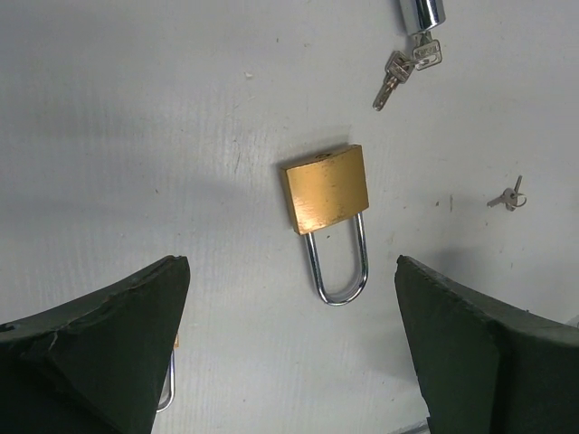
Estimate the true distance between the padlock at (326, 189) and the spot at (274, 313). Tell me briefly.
Estimated: 95 mm.
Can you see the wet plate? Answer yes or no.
no
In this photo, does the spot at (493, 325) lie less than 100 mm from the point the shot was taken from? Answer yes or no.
yes
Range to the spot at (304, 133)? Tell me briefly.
The depth is 226 mm.
